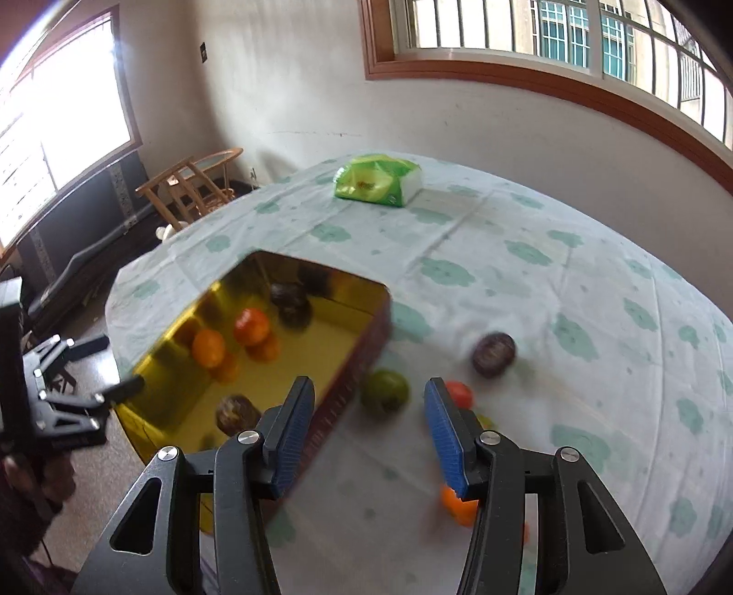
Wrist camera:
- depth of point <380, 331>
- around 232mm
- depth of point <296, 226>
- around 424mm
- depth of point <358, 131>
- around 988mm
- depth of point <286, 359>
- around 255mm
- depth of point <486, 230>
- around 375mm
